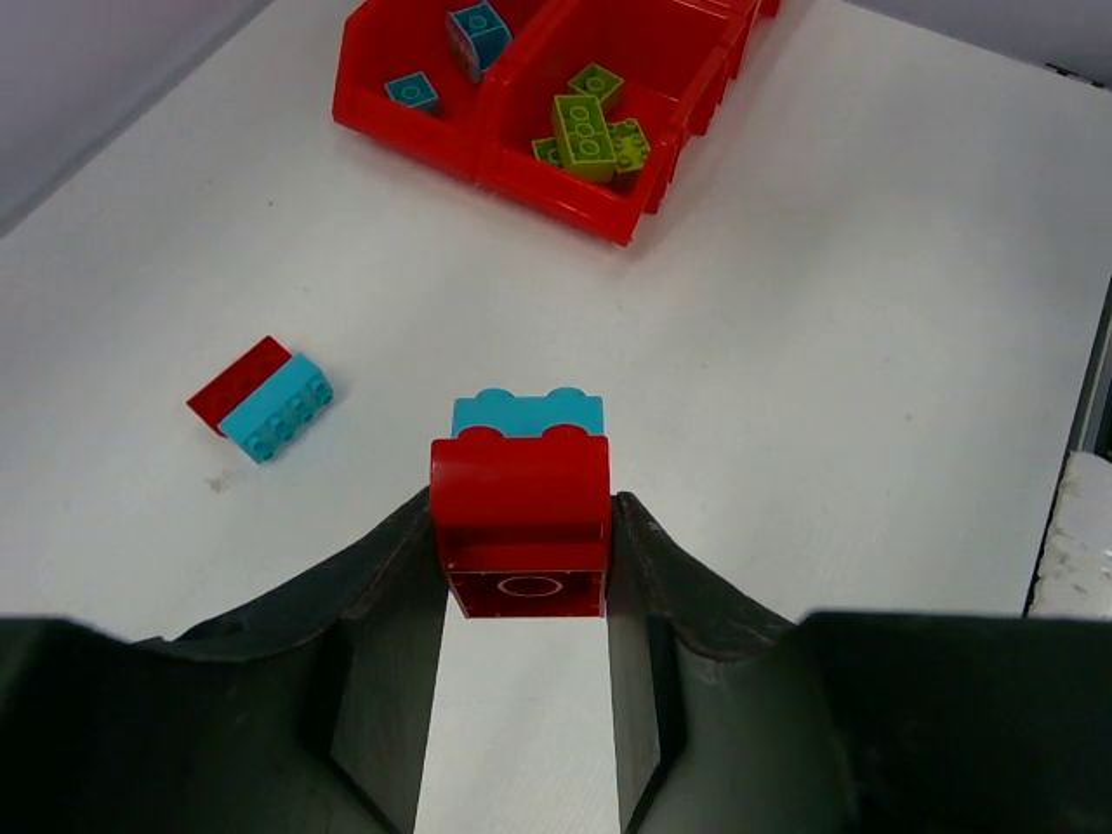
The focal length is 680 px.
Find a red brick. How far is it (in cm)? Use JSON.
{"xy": [523, 523], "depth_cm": 11.9}
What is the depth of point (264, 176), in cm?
49.9
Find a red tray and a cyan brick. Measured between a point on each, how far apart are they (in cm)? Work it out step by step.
Red tray: pixel (542, 183), depth ~ 44.7 cm
Cyan brick: pixel (525, 416), depth ~ 13.5 cm
Gap in the image plane ~ 15.9 cm
Depth gap = 44.7 - 13.5 = 31.2 cm
Distance = sqrt(gap in the image plane**2 + depth gap**2) = sqrt(15.9**2 + 31.2**2) = 35.0 cm
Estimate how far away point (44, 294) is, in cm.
45.3
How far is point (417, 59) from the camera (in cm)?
52.5
